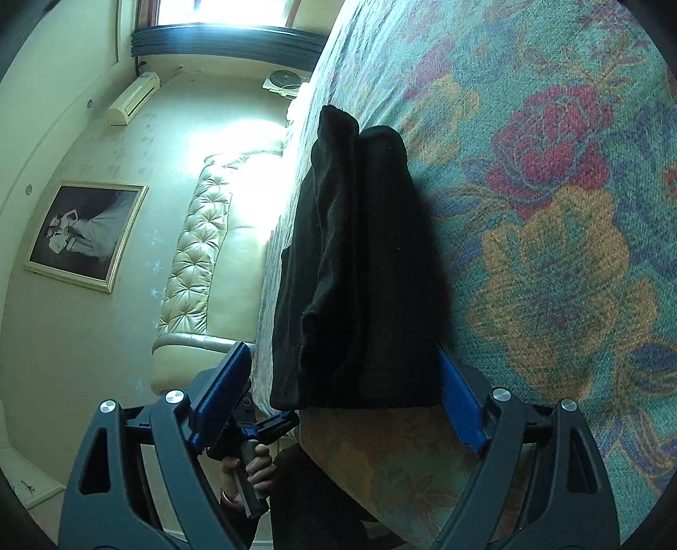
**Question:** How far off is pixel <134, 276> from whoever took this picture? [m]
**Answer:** 1.342 m

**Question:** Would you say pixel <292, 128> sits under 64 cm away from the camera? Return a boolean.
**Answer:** false

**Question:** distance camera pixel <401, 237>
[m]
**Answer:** 0.126 m

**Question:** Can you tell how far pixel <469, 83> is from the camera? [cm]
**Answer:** 11.3 cm

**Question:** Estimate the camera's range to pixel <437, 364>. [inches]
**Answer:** 4.2 in

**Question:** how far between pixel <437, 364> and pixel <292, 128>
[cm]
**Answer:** 169.2 cm

